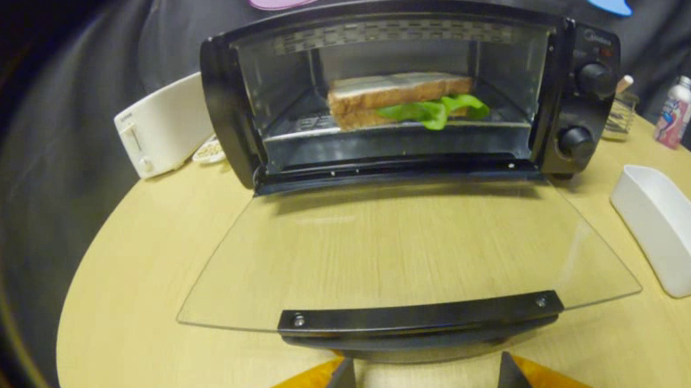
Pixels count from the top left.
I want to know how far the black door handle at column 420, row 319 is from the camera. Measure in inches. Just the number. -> 4.1
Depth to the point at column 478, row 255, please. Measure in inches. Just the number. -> 6.7
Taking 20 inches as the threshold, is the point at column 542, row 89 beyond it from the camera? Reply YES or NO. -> NO.
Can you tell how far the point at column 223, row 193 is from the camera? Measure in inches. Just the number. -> 11.6
